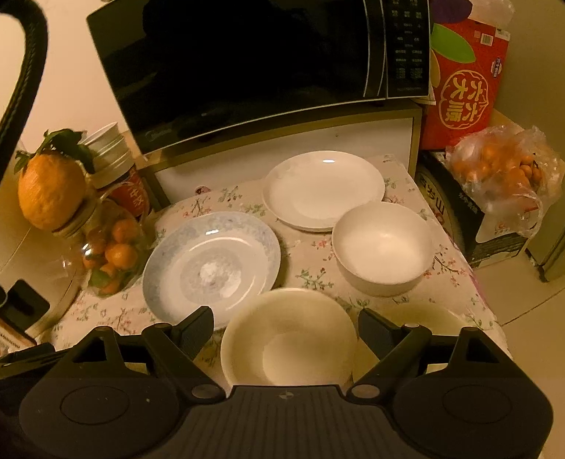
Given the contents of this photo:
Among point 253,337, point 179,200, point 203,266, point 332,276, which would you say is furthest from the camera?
point 179,200

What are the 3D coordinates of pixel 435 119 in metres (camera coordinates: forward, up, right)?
(0.532, 0.266, 0.358)

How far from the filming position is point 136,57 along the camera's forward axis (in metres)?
0.259

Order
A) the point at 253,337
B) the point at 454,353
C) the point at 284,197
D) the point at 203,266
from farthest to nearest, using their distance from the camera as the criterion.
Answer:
1. the point at 284,197
2. the point at 203,266
3. the point at 253,337
4. the point at 454,353

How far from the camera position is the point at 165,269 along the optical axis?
0.349 m

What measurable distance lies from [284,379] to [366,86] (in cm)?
37.5

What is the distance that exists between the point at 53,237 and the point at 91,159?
12.6cm

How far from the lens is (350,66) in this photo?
30.6 cm

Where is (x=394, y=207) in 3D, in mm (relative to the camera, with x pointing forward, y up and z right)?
(302, 27, 132)

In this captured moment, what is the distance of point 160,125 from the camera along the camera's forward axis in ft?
1.101

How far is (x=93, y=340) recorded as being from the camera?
0.067 metres

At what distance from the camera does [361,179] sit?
0.408m

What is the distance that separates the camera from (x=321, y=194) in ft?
1.335

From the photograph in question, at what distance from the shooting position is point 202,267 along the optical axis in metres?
0.347

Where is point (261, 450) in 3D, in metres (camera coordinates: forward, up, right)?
(0.036, -0.039, -0.004)

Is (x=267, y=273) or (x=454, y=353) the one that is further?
(x=267, y=273)

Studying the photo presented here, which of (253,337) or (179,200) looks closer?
(253,337)

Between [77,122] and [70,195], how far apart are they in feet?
1.088

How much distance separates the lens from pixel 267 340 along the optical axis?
258 mm

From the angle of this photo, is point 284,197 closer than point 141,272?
No

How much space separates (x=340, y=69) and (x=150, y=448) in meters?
0.386

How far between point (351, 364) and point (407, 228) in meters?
0.179

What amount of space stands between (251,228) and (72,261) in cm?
26.8
